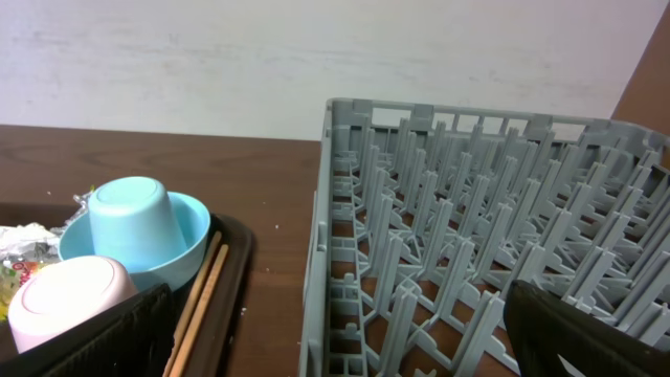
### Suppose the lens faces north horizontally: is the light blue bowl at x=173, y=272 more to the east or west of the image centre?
West

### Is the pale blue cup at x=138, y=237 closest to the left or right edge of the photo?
Left

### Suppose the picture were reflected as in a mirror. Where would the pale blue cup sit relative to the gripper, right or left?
Right

